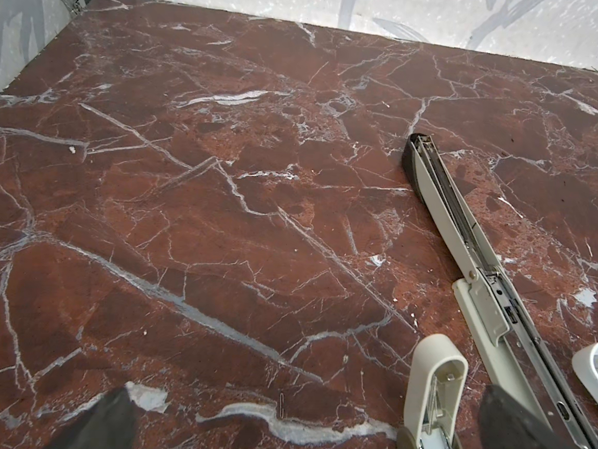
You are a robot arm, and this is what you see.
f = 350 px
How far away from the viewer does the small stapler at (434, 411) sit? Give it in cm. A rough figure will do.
Estimated at 18 cm.

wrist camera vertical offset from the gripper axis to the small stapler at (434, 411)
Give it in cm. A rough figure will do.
Offset is 9 cm down.

